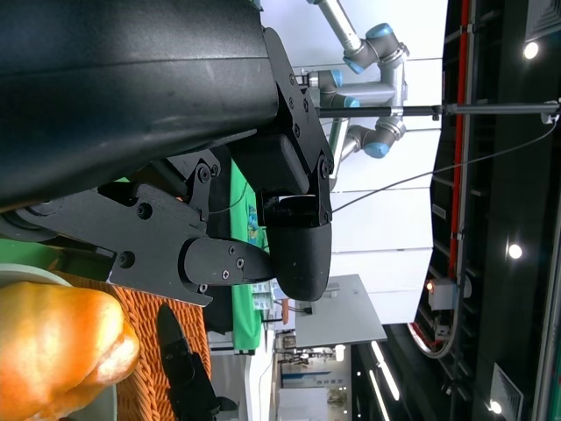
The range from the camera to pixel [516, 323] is three hundred sixty-three centimetres.
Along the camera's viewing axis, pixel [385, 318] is two hundred fifty-eight centimetres out.
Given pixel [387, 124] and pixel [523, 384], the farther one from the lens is pixel [523, 384].
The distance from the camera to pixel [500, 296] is three hundred eighty-seven centimetres.
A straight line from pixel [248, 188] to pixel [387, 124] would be one hundred centimetres long.
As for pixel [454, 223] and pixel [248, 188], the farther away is pixel [454, 223].
